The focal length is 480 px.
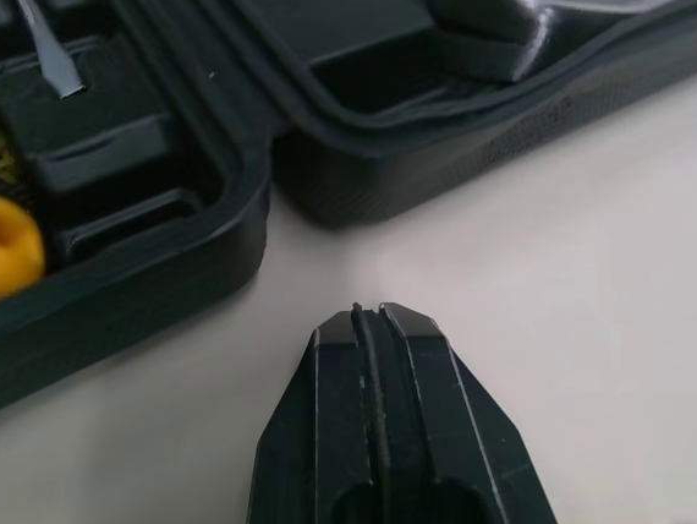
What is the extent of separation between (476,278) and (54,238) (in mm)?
85

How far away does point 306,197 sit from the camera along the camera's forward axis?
0.331 ft

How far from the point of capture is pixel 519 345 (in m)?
0.10

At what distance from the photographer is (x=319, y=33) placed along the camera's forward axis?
0.360ft

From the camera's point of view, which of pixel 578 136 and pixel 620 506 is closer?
pixel 620 506

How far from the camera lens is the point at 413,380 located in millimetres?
67

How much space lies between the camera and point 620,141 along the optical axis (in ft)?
0.41

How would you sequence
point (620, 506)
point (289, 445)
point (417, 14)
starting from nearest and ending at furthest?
point (289, 445)
point (620, 506)
point (417, 14)

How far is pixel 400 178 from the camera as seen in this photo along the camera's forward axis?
93mm

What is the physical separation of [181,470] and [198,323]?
0.091ft

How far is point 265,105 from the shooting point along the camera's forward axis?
0.09 meters

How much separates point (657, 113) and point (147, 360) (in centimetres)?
14.2

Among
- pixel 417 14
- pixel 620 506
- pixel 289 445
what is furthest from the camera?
pixel 417 14

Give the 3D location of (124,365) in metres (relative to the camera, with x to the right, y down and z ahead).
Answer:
(-0.043, 0.020, 0.090)

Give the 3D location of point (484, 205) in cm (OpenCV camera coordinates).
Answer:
(3.2, -1.4, 11.6)

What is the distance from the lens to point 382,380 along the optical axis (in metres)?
0.07

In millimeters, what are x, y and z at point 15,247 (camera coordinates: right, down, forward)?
(-55, -2, 77)

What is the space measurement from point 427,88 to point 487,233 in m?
0.04

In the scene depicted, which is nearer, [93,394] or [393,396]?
[393,396]

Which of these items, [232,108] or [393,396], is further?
[232,108]

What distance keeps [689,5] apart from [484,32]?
51 millimetres

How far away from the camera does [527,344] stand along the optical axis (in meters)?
0.10

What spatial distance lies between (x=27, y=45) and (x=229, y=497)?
0.354 feet
